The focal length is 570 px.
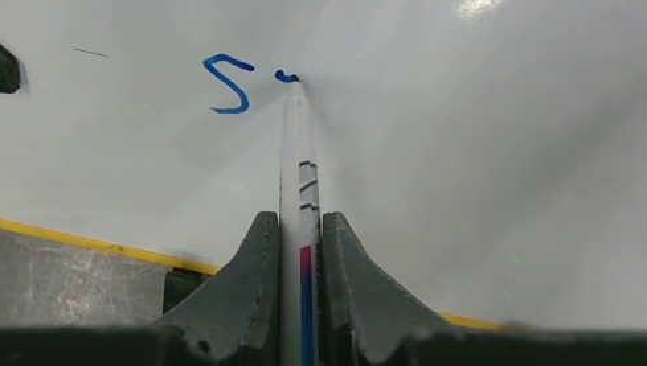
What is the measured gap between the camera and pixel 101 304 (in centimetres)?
27.4

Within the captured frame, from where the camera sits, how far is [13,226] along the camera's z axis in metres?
0.251

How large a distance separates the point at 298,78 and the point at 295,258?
0.247 feet

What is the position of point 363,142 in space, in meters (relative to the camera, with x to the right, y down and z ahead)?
(0.014, -0.014, 0.197)

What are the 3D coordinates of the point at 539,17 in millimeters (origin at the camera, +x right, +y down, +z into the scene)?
(60, -46, 158)

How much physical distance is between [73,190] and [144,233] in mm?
34

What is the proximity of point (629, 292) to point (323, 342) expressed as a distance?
7.23 inches

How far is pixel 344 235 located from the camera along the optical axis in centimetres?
12.4

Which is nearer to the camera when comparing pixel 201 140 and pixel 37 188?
pixel 201 140

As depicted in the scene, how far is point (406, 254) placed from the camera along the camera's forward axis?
0.773 ft

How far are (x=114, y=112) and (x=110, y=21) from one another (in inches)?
1.45

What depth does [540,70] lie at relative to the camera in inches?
6.68

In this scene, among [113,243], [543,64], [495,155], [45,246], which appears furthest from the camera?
[45,246]

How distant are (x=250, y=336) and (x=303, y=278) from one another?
0.046 meters

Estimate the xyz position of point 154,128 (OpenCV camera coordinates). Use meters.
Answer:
(-0.061, -0.019, 0.203)

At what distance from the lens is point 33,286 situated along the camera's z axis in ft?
0.890

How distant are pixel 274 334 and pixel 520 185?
13.0cm

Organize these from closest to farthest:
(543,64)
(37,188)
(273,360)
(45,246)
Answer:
(273,360) → (543,64) → (37,188) → (45,246)

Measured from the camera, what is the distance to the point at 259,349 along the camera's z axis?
73mm

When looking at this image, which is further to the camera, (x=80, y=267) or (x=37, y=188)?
(x=80, y=267)

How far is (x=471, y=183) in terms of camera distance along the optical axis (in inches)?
8.05

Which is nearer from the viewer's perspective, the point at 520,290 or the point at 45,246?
the point at 520,290

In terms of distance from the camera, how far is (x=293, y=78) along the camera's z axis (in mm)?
181
